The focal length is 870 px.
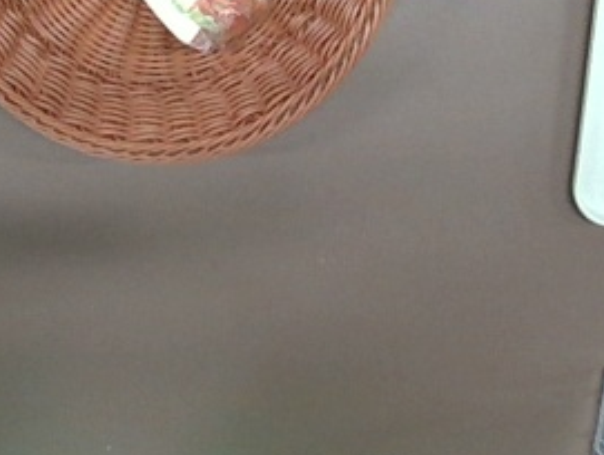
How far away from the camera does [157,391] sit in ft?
2.242

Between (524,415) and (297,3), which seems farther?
(524,415)

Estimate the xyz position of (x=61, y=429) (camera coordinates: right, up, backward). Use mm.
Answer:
(-195, -164, -685)

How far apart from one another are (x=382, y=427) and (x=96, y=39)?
1.275ft

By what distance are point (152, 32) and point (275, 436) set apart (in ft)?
1.133

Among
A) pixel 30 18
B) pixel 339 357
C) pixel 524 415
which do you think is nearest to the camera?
pixel 30 18

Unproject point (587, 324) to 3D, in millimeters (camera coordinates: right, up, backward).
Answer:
(218, -75, -715)

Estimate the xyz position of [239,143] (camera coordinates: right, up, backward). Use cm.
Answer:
(-4.1, 5.4, -55.3)

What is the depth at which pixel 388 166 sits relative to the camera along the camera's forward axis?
2.090 ft

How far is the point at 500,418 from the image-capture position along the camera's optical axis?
73.9 centimetres

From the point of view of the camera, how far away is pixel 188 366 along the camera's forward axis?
67.8 cm

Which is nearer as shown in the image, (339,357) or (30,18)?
(30,18)

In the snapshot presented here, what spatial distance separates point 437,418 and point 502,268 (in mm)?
138

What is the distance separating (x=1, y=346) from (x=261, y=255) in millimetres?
214

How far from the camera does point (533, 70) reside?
62.5 cm

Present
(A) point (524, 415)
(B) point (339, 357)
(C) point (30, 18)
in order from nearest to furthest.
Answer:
(C) point (30, 18) → (B) point (339, 357) → (A) point (524, 415)

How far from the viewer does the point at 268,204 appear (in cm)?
63.4

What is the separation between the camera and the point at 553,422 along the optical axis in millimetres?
749

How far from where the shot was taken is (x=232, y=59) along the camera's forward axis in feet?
1.877

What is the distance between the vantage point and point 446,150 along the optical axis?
638mm

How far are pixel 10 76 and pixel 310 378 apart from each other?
1.100ft

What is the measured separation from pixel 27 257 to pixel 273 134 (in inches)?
8.35
